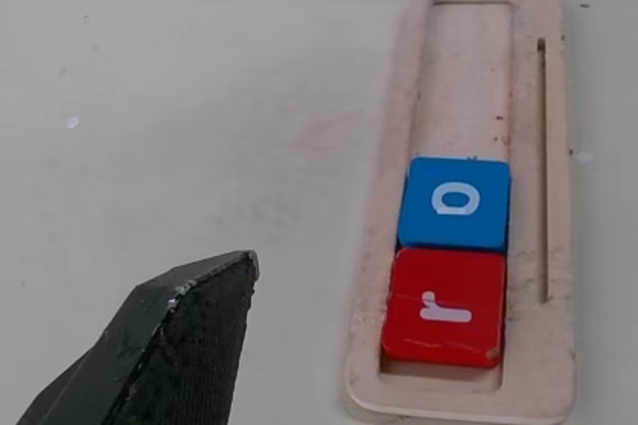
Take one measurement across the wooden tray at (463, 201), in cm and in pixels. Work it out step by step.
Real span ~ 6.0 cm
Edge pixels: (371, 196), (569, 208)
Span in the image = sqrt((569 - 371)**2 + (208 - 196)**2) = 198 px
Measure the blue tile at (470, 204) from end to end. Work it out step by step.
Real span ~ 3.0 cm
Edge pixels: (404, 200), (507, 207)
Span in the image = sqrt((507 - 404)**2 + (207 - 200)**2) = 103 px
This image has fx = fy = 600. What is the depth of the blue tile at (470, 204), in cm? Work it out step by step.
Depth = focal length * real span / span in the image = 600 * 3.0 / 103 = 17.5 cm
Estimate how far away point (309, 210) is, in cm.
18.9
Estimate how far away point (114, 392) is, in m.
0.061
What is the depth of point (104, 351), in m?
0.066
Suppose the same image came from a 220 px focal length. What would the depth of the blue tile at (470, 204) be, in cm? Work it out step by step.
Depth = focal length * real span / span in the image = 220 * 3.0 / 103 = 6.4 cm
